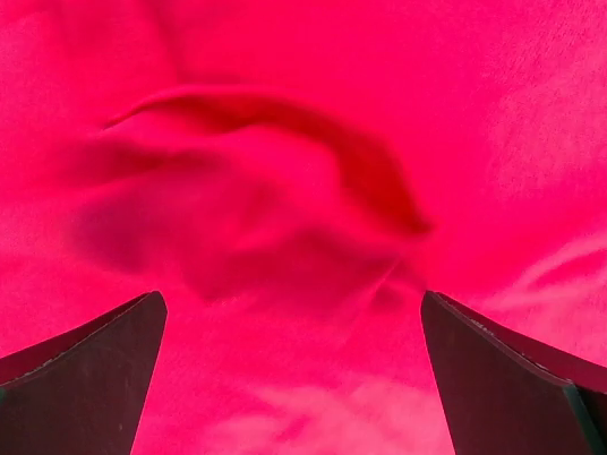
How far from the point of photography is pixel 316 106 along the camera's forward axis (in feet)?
0.501

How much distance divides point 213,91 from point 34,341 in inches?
4.65

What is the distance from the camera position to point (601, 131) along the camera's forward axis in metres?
0.157

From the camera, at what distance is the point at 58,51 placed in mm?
144

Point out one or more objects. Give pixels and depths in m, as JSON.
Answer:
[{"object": "raised wrinkle", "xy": [273, 186], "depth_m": 0.157}]

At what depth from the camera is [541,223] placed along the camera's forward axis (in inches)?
6.42

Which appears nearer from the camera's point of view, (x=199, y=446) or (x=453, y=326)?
(x=453, y=326)

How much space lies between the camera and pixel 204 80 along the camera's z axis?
0.149 meters

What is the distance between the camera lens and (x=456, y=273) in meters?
0.168

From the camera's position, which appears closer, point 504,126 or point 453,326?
point 453,326

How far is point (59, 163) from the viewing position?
0.499 ft

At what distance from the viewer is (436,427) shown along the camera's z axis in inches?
7.15

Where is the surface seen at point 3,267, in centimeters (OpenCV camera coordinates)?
(-11.1, 1.5, 16.1)

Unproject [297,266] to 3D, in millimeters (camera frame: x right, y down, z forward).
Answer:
(-2, 14, 163)

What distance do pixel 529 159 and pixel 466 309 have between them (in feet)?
0.220

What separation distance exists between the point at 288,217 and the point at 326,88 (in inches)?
1.80

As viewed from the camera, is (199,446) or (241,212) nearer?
(241,212)

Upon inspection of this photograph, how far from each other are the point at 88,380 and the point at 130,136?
8.7 centimetres
